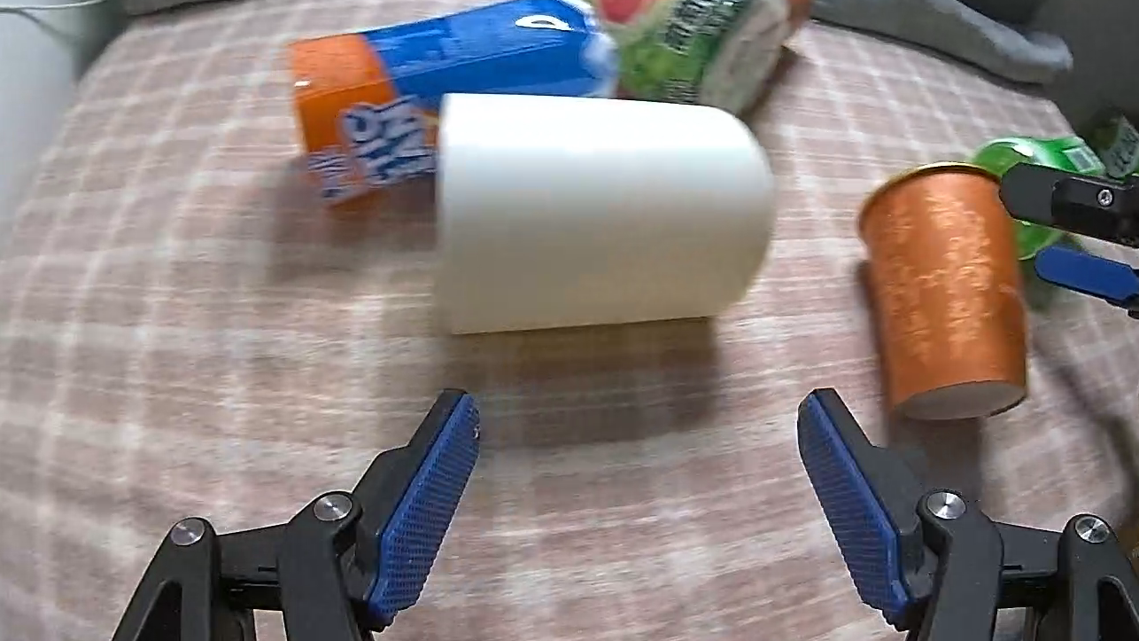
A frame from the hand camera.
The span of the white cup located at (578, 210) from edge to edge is 6.3 centimeters.
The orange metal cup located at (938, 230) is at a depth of 16.8 centimeters.
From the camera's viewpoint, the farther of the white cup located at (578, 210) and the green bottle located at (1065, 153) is the green bottle.
